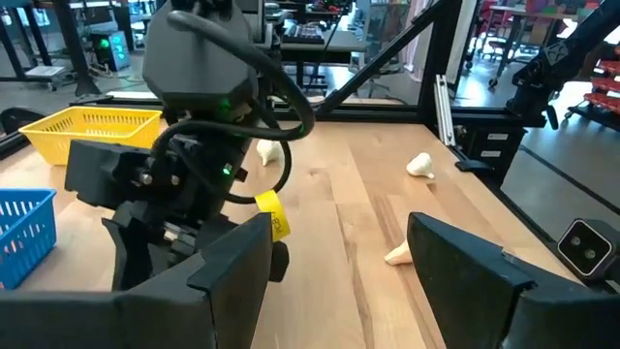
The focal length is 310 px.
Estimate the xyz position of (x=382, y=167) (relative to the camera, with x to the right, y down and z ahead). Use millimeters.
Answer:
(111, -17, 502)

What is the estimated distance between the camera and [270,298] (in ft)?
0.91

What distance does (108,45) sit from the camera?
3764 millimetres

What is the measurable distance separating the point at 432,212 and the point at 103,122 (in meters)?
0.54

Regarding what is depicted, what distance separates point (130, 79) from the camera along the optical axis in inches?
144.22

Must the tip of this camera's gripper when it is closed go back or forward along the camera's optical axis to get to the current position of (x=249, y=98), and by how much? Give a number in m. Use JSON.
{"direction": "forward", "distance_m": 0.084}

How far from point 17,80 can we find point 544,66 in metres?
4.57

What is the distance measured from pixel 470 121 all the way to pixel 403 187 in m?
0.34

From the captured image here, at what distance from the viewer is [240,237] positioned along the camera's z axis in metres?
0.08

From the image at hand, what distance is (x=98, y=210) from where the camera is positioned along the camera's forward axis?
1.212 ft

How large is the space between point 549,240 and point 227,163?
0.37 metres

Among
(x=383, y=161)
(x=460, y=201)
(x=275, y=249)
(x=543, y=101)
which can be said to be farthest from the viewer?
(x=543, y=101)

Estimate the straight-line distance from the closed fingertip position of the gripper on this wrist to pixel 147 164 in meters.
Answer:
0.14

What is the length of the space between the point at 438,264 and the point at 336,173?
1.291ft

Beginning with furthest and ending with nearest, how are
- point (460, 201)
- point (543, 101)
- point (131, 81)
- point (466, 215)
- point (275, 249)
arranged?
1. point (131, 81)
2. point (543, 101)
3. point (460, 201)
4. point (466, 215)
5. point (275, 249)

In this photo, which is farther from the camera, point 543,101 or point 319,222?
point 543,101

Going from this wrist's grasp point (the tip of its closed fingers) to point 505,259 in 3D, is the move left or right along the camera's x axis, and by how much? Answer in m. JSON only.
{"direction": "right", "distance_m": 0.034}

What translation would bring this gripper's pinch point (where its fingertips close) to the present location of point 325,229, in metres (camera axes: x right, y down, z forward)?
(0.006, 0.040, 0.253)

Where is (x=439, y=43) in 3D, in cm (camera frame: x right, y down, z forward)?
(24.9, -26.4, 61.1)

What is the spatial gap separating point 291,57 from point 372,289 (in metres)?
1.03

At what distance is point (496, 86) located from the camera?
12.509 ft

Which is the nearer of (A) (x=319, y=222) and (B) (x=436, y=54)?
(A) (x=319, y=222)

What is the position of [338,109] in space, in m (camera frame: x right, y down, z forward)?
(0.057, -0.149, 0.681)

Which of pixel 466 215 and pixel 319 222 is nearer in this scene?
pixel 319 222

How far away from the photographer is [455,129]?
688mm

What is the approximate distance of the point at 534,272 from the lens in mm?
64

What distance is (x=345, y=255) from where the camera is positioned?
0.33 metres
